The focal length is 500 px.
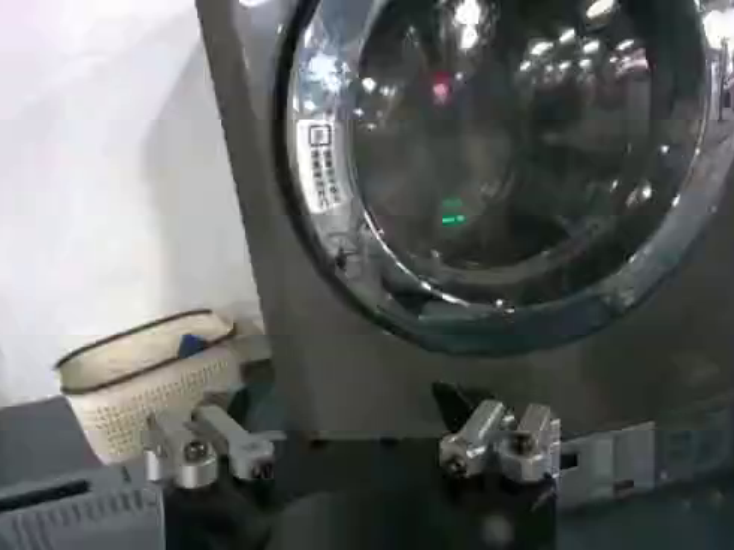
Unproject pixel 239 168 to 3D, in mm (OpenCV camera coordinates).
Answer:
(-156, -131, 595)

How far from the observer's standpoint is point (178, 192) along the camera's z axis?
4.402 feet

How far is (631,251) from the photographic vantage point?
0.674 m

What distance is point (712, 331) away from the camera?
2.514 feet

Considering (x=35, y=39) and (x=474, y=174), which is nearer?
(x=474, y=174)

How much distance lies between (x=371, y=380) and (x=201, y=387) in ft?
1.761

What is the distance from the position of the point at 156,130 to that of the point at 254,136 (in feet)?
2.871

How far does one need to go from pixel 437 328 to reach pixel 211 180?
0.942 m

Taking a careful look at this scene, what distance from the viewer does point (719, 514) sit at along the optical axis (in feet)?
2.526

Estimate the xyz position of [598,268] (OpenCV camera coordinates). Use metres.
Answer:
(0.306, -0.009, 0.682)

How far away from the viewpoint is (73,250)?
132.9cm

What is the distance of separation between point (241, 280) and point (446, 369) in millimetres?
873

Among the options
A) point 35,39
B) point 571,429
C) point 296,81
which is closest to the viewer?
point 296,81

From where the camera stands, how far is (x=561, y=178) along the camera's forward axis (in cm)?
69.3

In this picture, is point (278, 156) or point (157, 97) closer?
point (278, 156)

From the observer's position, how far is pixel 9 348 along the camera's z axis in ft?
4.489

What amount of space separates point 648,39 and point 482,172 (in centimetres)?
24.5

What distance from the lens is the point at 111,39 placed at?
123.1 centimetres

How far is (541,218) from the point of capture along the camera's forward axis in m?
0.701

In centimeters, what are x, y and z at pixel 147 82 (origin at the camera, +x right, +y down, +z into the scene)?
(-58.6, -51.2, 127.0)

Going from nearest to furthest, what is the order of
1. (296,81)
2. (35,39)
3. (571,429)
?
(296,81), (571,429), (35,39)

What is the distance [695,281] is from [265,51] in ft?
2.174

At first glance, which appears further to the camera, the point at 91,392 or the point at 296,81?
the point at 91,392
